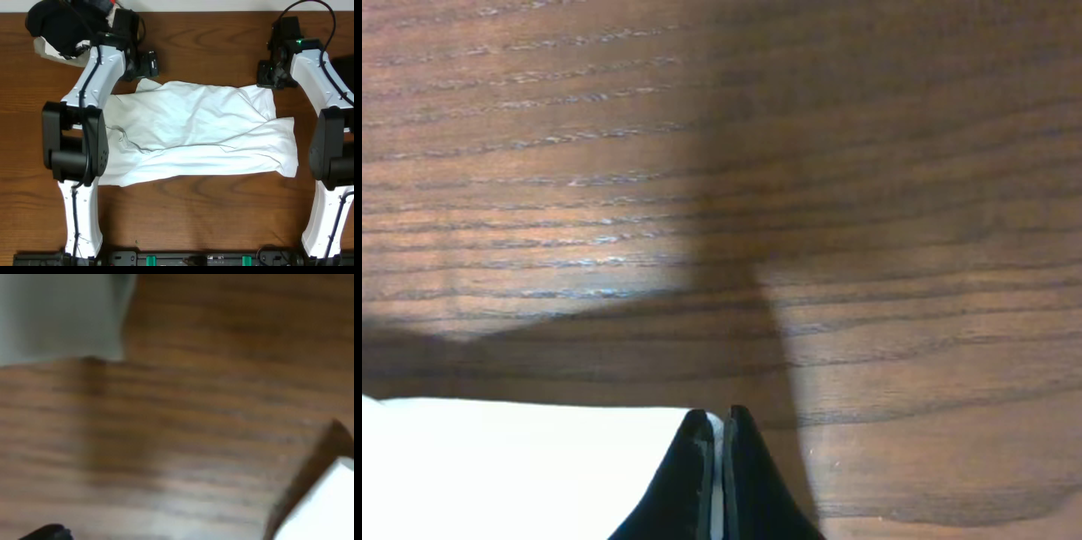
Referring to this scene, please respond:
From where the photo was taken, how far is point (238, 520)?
0.138 meters

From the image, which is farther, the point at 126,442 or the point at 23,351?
the point at 126,442

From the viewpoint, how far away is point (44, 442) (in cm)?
14.3

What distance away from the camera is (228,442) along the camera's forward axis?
0.135 meters

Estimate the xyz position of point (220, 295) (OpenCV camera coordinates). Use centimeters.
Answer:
(1.2, -3.1, 12.8)

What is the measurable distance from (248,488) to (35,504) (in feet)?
0.203

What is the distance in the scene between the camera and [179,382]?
134 mm

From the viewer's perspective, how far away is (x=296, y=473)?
133 millimetres

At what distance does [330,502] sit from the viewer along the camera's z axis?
0.427 feet

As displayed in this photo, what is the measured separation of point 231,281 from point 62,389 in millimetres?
57

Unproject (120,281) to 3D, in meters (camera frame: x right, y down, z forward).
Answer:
(-0.014, -0.034, 0.128)

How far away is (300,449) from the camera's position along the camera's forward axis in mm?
132

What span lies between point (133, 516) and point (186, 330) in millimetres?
57

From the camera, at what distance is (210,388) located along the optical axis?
0.133 m

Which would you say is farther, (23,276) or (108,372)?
(108,372)

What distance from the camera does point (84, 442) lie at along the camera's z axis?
14.1 cm

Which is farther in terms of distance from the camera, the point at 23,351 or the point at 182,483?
the point at 182,483

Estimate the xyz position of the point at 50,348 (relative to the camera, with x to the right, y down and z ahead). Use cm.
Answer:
(-2.9, -1.4, 11.8)

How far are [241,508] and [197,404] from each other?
0.111 ft

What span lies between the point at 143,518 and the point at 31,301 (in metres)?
0.068

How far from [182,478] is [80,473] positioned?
29mm
